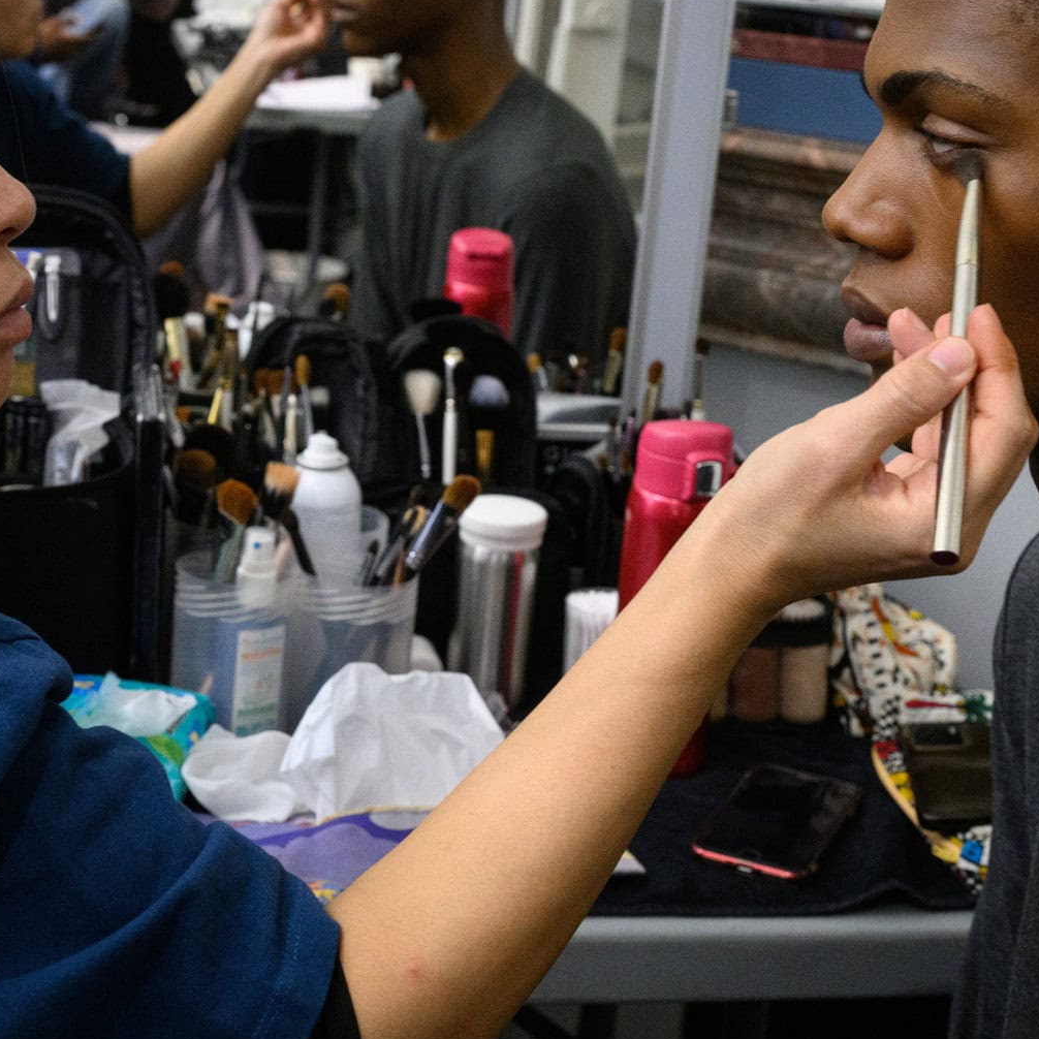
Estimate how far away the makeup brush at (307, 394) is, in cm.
156.8
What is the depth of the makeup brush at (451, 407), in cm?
159.1
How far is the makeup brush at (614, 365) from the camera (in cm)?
184.6
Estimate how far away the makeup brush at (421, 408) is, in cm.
162.9
